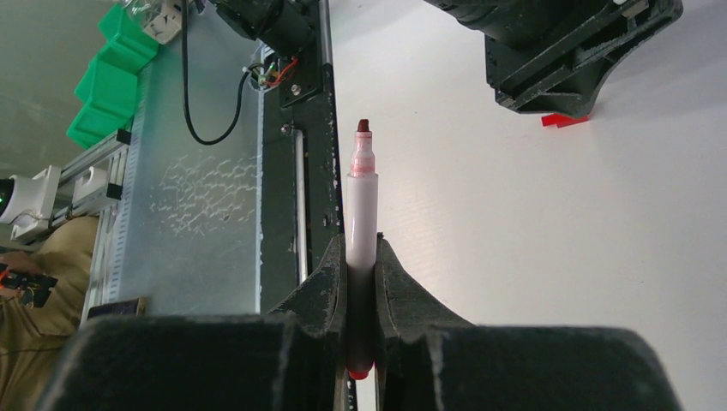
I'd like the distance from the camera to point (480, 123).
Point (480, 123) sits about 350 mm away.
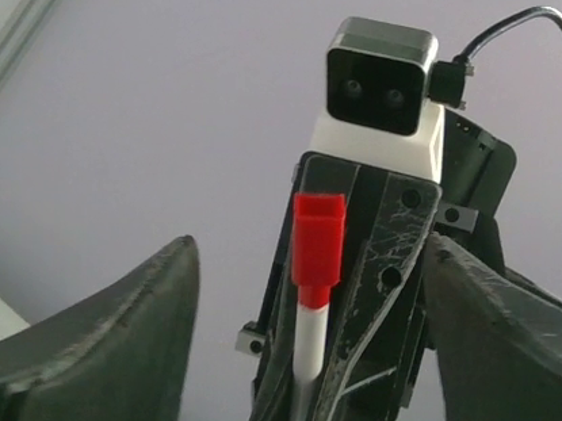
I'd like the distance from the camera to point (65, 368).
Point (65, 368) sits about 75 mm away.
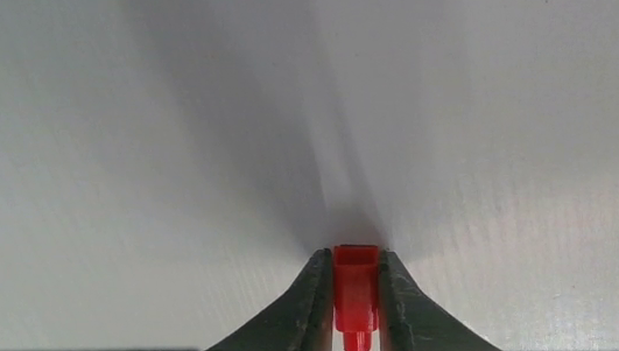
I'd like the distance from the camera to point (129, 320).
Point (129, 320) sits about 170 mm away.
